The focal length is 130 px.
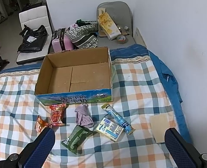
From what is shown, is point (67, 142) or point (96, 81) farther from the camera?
point (96, 81)

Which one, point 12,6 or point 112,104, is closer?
point 112,104

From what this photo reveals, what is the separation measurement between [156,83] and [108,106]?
0.27m

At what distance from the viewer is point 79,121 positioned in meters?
0.52

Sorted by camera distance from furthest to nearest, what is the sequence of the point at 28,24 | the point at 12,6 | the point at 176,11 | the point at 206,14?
the point at 12,6
the point at 28,24
the point at 176,11
the point at 206,14

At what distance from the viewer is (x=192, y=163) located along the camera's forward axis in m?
0.06

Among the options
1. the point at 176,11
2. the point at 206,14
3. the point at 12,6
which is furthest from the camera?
the point at 12,6

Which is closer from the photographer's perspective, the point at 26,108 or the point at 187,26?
the point at 187,26

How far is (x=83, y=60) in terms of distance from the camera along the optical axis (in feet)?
2.34

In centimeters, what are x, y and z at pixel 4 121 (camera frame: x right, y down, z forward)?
(-51.4, 18.4, 52.3)

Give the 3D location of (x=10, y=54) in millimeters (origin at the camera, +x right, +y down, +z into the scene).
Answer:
(-1849, -606, 2102)

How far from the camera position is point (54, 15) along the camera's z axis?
1367mm

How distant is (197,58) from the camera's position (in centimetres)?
45.1

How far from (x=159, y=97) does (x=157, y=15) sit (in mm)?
589

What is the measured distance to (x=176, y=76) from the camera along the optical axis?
0.64m

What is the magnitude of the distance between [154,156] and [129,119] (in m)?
0.20

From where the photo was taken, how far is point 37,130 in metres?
0.50

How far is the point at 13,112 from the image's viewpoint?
1.858 ft

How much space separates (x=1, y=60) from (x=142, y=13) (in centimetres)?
223.3

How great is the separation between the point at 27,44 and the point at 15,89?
3.033 feet

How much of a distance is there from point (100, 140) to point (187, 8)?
0.70 m

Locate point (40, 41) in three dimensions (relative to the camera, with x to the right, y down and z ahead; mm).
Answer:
(-744, -513, 1373)

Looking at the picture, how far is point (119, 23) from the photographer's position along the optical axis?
140.3cm
